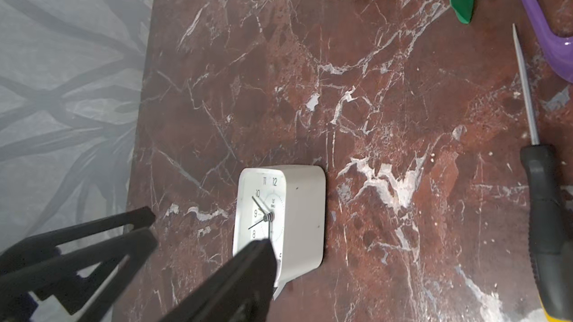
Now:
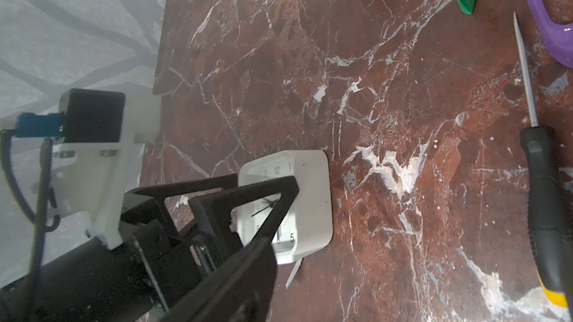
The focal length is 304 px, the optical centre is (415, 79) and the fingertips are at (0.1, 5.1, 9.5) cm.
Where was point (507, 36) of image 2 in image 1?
[506, 48]
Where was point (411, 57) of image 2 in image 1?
[406, 67]
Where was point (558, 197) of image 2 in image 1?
[560, 220]
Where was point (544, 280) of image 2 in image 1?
[546, 304]
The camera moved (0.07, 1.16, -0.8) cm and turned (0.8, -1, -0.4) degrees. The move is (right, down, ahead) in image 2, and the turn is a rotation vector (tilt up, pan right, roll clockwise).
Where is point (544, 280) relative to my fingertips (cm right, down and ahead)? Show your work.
Same point in image 1: (546, 304)
Lens distortion: small
Without the rotation = (546, 304) rotated by (-0.8, 1, 0.4) degrees = (552, 313)
Shift in y = 313 - 280 = 33 px
Pixels from centre = 313 - 79 = 234 px
Depth = (focal length · move down - pixels from centre · move ahead) / shift = (304 · 1.16 - 234 · (-0.8)) / 33 = (352.64 - (-187.2)) / 33 = 539.84 / 33 = 16.4 cm
Right of the camera ≈ 7.0 cm
Down from the camera ≈ 10.2 cm
From the fingertips = (right, down, depth) - fingertips = (7.0, 10.2, 16.4) - (0.1, 5.1, 9.5) = (6.9, 5.1, 6.9) cm
Between the fingers? no
